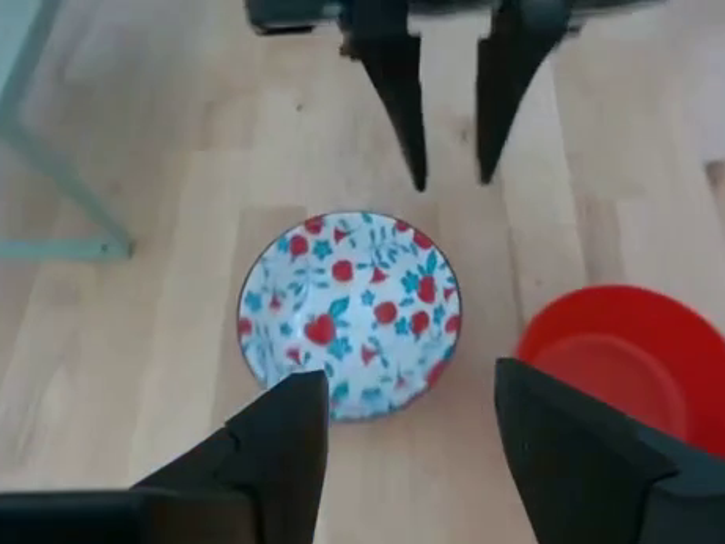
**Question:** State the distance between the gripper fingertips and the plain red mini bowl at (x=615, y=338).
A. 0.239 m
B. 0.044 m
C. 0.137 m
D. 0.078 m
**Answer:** A

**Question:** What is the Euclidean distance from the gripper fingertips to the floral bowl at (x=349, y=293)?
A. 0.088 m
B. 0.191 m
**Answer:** B

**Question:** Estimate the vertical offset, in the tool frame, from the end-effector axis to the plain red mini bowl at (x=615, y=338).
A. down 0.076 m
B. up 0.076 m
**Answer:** A

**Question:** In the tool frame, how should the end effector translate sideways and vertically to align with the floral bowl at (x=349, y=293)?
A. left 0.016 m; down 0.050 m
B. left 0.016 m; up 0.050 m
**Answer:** A

